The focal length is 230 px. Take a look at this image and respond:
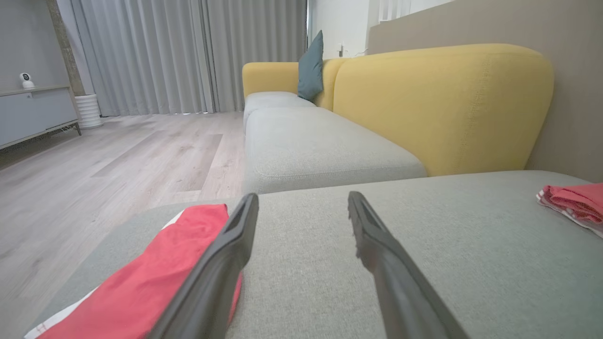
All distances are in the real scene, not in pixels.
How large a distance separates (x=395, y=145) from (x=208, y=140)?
1779 mm

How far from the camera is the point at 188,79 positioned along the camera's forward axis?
10.702 ft

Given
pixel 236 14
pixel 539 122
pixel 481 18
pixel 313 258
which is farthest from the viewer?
pixel 236 14

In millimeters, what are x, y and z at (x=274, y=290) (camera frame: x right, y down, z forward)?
(-30, 121, 251)

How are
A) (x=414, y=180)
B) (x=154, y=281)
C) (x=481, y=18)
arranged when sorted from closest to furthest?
(x=154, y=281)
(x=414, y=180)
(x=481, y=18)

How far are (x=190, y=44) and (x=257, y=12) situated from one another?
3.414ft

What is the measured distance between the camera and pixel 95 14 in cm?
273.5

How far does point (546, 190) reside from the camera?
38.2 centimetres

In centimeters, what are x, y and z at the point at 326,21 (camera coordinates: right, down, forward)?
(27.7, -179.3, 256.2)

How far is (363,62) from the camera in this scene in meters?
1.221

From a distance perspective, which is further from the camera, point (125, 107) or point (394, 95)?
point (125, 107)

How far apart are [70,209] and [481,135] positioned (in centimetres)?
172.0

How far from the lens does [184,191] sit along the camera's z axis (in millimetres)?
1248

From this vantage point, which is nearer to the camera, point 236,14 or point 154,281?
point 154,281

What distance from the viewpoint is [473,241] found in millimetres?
309

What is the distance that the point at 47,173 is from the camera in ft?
4.726

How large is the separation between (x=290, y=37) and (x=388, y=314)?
3.919 metres

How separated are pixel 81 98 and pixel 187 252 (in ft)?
10.762

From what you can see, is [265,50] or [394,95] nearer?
[394,95]

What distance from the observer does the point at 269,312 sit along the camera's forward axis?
0.746ft

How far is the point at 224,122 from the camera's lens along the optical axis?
2.867 metres

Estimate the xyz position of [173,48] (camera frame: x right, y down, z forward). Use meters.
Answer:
(-1.762, -1.794, 3.071)

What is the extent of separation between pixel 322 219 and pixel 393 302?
30.6 centimetres
